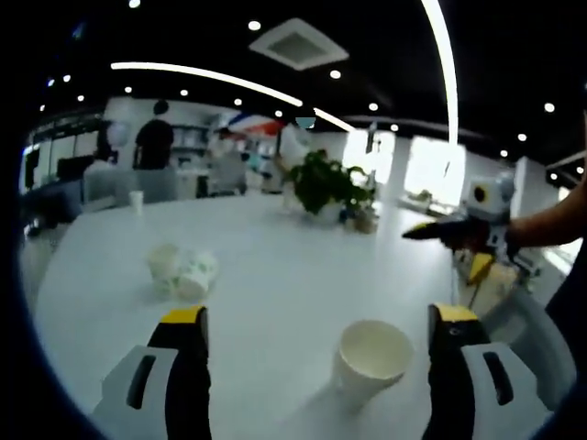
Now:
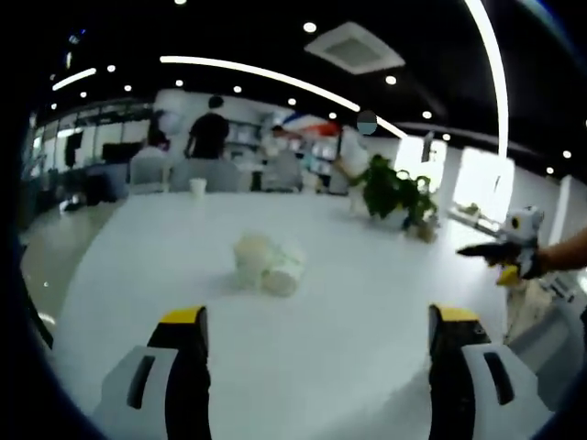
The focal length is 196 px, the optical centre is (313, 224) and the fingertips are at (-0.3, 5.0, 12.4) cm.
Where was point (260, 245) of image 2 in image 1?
[169, 254]
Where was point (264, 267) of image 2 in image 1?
[174, 276]
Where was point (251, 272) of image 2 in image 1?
[164, 282]
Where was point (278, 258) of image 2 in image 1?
[186, 266]
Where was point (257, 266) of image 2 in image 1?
[167, 276]
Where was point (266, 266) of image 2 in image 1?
[175, 275]
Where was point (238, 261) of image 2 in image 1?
[152, 272]
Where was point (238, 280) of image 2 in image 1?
[155, 291]
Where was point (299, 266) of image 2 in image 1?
[208, 272]
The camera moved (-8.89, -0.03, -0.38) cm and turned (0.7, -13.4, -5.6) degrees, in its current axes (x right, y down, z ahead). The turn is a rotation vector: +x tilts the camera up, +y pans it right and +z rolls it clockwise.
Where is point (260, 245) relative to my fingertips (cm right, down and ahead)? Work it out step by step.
Same point in image 1: (169, 254)
Lens distortion: too large to triangulate
Depth ≈ 30.7 cm
Right of the camera ≈ -8.5 cm
Down from the camera ≈ 3.3 cm
From the fingertips = (right, down, depth) - fingertips = (-8.5, 3.3, 30.7) - (-0.3, 5.0, 12.4) = (-8.2, -1.7, 18.3) cm
Between the fingers? no
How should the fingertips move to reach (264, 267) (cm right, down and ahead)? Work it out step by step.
Same point in image 1: (174, 276)
Lens distortion: too large to triangulate
Depth ≈ 29.7 cm
Right of the camera ≈ -7.6 cm
Down from the camera ≈ 6.7 cm
From the fingertips = (right, down, depth) - fingertips = (-7.6, 6.7, 29.7) - (-0.3, 5.0, 12.4) = (-7.3, 1.7, 17.3) cm
Between the fingers? no
